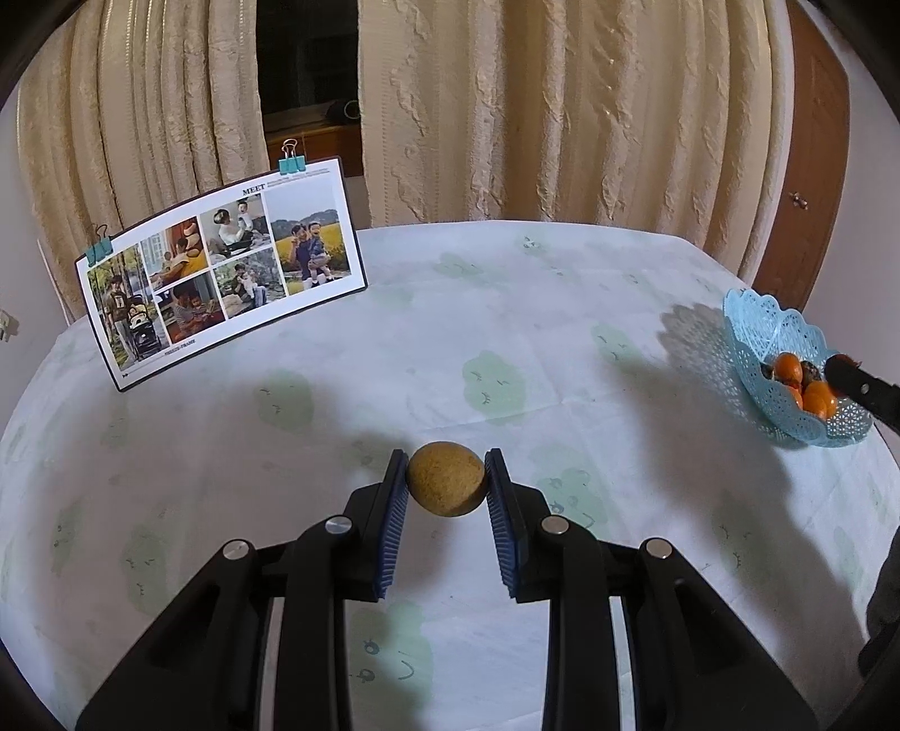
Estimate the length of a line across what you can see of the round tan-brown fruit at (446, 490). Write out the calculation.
True size ≈ 2.5 cm
Edge pixels: (446, 442), (446, 517)
Size in the image = 517 - 442 = 75 px
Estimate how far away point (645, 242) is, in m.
0.470
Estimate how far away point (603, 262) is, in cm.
40.3
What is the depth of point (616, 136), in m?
0.510
